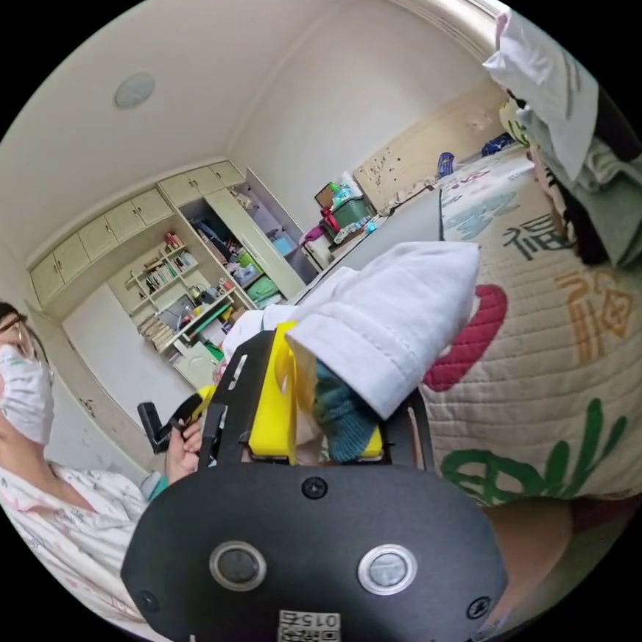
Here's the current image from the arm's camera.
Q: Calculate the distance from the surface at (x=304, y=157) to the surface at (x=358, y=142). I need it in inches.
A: Approx. 35.7 in
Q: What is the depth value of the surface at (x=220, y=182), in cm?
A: Approx. 305.5 cm
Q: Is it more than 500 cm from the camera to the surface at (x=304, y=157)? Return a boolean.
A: False
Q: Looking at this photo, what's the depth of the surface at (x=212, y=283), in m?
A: Approx. 3.214 m
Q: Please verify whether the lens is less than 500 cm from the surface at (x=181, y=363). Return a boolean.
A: True
